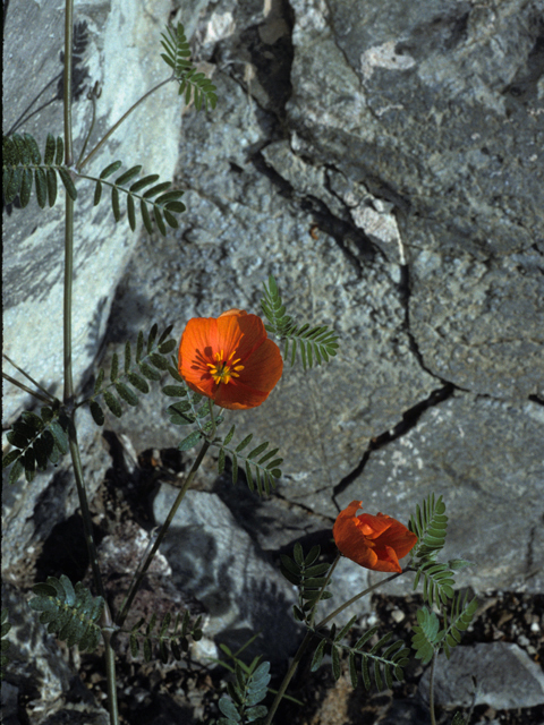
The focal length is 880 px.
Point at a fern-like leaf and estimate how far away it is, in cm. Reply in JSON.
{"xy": [130, 374], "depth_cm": 35.5}
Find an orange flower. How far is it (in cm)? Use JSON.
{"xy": [229, 359], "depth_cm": 36.6}
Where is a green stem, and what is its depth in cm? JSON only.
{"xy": [161, 536], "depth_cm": 36.4}
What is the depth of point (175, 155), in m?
0.50
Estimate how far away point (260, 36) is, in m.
0.48
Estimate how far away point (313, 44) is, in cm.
46.4
